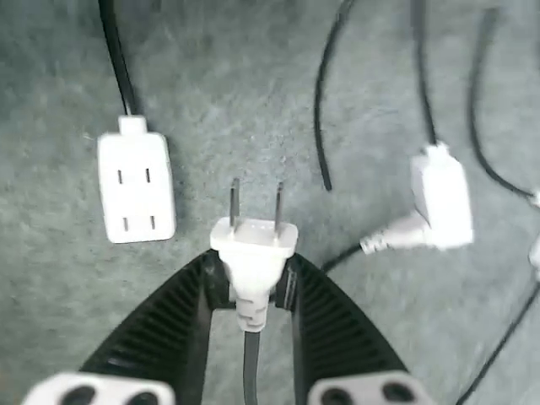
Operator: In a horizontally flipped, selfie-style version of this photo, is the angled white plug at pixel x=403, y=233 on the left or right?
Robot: left
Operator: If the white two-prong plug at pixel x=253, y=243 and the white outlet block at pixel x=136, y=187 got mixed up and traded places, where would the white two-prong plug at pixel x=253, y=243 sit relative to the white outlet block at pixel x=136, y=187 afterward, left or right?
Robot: left
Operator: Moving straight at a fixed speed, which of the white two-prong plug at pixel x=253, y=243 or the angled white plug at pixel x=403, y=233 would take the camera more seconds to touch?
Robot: the angled white plug
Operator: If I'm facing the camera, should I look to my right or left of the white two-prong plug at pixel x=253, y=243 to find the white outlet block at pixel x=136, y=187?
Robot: right
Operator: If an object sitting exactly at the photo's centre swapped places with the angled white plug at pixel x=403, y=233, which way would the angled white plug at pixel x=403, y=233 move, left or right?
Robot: left
